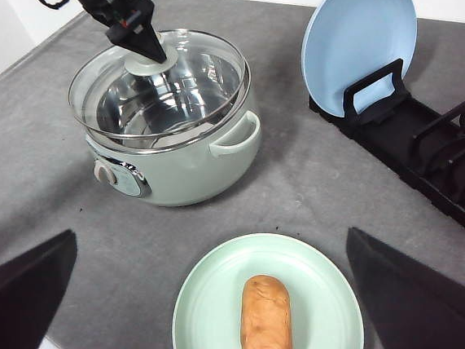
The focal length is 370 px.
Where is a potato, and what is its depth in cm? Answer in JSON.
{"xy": [265, 314], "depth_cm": 36.6}
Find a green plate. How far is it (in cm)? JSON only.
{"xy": [204, 301], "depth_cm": 43.2}
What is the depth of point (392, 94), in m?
0.565
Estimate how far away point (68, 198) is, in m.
0.590
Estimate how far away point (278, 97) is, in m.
0.647
